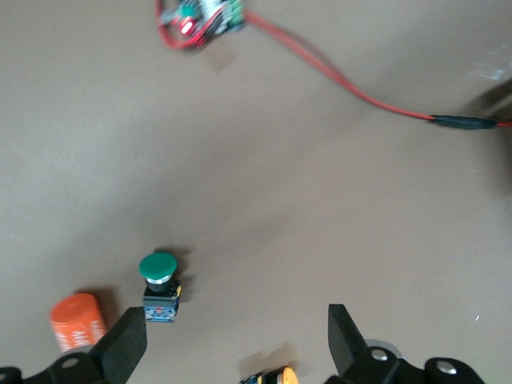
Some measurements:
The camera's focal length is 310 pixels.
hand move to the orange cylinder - left: 19.3 cm; down: 8.7 cm; forward: 16.9 cm
